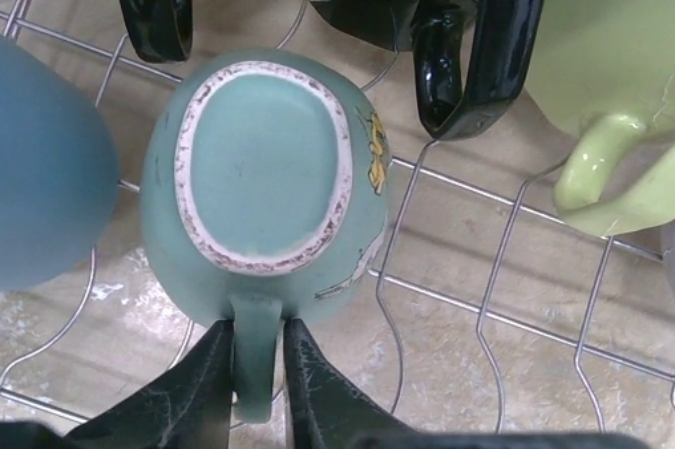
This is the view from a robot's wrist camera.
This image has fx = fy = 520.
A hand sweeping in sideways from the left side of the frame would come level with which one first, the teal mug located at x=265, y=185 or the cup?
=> the teal mug
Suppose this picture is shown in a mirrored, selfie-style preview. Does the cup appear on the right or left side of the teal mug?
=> left
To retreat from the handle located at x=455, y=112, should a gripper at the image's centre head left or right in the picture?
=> left
